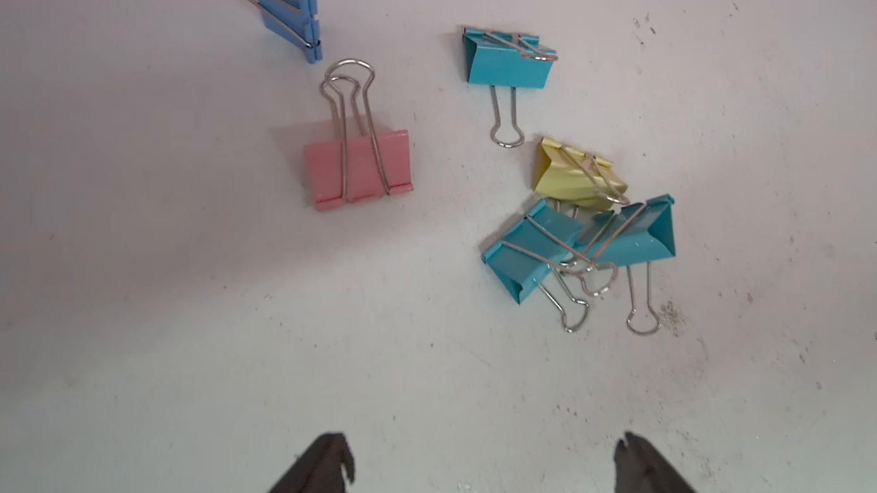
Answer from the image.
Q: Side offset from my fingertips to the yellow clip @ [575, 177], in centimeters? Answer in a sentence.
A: Lining my fingers up with the yellow clip @ [575, 177] takes a sideways move of 5.7 centimeters right.
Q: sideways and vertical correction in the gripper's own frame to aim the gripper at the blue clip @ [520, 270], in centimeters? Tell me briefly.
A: Shift 2.3 centimeters right and 3.6 centimeters down.
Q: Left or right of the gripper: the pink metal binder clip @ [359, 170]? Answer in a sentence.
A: The side of the gripper that the pink metal binder clip @ [359, 170] is on is the left.
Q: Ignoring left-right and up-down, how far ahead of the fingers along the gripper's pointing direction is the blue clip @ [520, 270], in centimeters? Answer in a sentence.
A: The remaining forward travel before the fingers are even with the blue clip @ [520, 270] is 12.8 centimeters.
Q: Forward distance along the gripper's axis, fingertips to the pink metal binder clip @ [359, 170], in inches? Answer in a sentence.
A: Depth-wise, along the approach, the pink metal binder clip @ [359, 170] lies in front of the fingers by 5.6 inches.
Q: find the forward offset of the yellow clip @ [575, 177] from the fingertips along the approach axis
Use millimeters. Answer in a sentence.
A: Depth-wise, along the approach, the yellow clip @ [575, 177] lies in front of the fingers by 168 millimeters.
